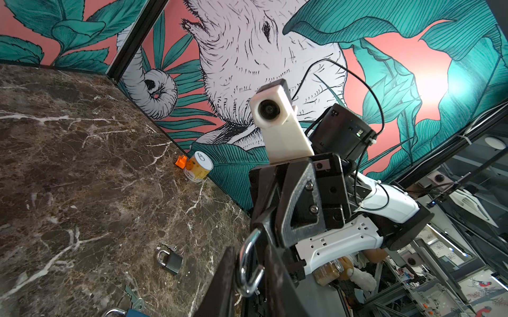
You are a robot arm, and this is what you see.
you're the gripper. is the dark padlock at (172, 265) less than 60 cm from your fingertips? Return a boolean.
true

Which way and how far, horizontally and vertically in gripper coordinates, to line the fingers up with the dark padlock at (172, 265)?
left by 14.5 cm, down by 24.9 cm

